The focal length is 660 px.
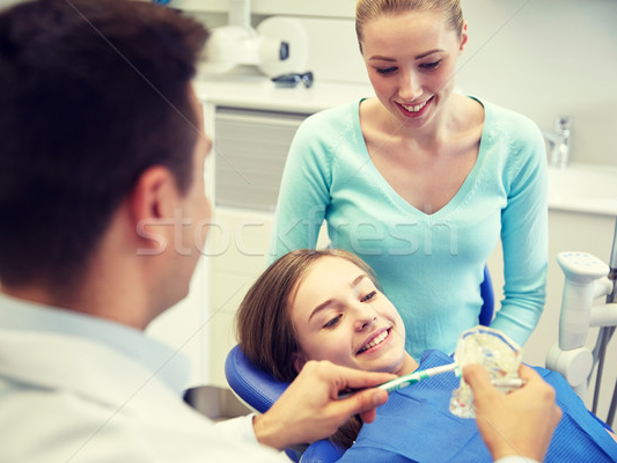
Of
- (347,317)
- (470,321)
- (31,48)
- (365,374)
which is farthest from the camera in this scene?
(470,321)

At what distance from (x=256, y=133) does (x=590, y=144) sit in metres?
0.91

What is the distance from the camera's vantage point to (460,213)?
42.2 inches

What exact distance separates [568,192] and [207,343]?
108cm

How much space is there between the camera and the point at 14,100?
0.42 m

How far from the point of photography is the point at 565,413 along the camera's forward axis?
0.92 metres

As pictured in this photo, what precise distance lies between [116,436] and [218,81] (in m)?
1.55

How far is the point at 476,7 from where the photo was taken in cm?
177

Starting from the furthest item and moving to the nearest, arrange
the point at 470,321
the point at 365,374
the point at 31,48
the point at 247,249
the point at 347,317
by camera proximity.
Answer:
the point at 247,249 > the point at 470,321 > the point at 347,317 > the point at 365,374 > the point at 31,48

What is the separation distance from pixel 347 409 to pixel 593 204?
3.56 ft

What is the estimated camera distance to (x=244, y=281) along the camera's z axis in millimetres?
1827

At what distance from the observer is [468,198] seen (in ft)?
3.54

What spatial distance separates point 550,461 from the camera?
864 mm

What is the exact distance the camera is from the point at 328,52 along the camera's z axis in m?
1.92

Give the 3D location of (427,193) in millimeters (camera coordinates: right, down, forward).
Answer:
(199, -63, 1101)

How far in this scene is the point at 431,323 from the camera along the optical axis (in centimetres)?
112

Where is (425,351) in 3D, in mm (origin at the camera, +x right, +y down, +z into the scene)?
(188, 193, 1061)

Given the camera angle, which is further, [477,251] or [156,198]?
[477,251]

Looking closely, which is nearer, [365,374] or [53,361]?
[53,361]

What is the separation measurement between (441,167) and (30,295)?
2.56 ft

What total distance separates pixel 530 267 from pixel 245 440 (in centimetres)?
61

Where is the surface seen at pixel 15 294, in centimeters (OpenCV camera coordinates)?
(-21, 5, 47)

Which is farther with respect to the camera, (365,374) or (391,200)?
(391,200)
